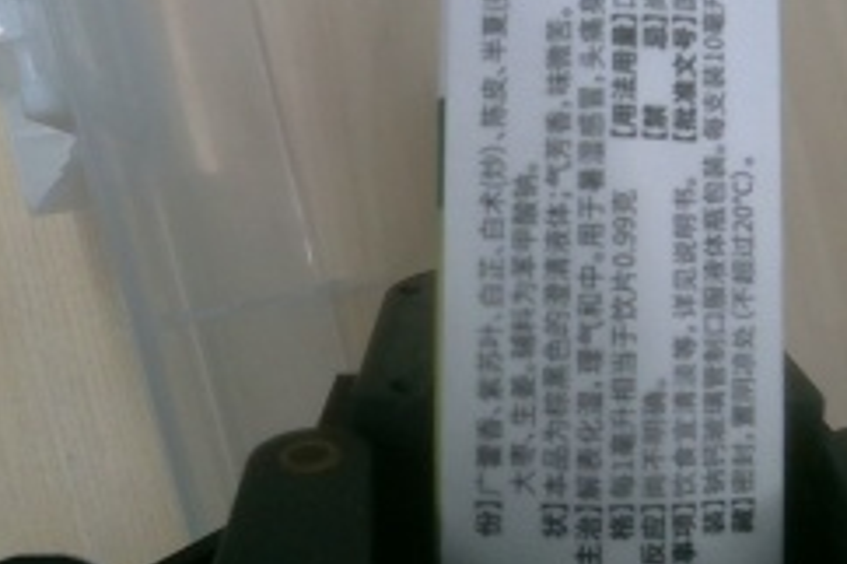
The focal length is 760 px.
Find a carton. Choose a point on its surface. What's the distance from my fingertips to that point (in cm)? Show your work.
Where the fingertips would meet: at (542, 324), depth ≈ 11.2 cm
Carton: at (610, 211), depth ≈ 6.7 cm
Ahead = object depth - fingertip depth = 6.7 - 11.2 = -4.5 cm
Right of the fingertips ≈ 0.2 cm
Down from the fingertips ≈ -1.2 cm
Distance = √(ahead² + right² + down²) = √((-4.5)² + 0.2² + (-1.2)²) = 4.7 cm
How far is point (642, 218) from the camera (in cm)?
6.7
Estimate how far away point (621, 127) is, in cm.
6.7
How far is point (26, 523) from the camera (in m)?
0.197
